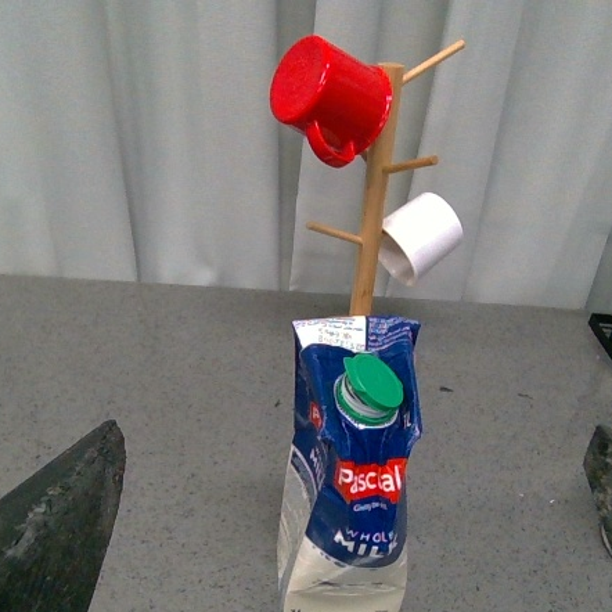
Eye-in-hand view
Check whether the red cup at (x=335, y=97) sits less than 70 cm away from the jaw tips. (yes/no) yes
